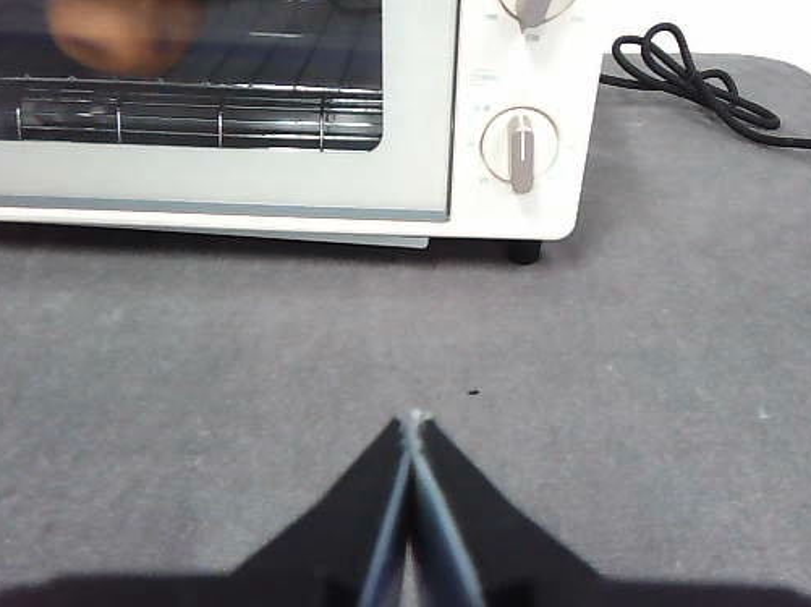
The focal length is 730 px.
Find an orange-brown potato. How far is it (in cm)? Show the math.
Position in the image: (125, 8)
Opposite edges: (47, 14), (204, 14)
Span in the image = 204 − 47 = 157 px
Actual span ≈ 7.1 cm
Depth = focal length × actual span ÷ span in the image = 730 × 7.1 ÷ 157 = 33.0 cm
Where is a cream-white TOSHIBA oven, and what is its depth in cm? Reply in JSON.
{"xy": [399, 102], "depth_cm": 34.3}
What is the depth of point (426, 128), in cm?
34.9
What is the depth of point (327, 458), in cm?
28.5
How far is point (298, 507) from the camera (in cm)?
26.5
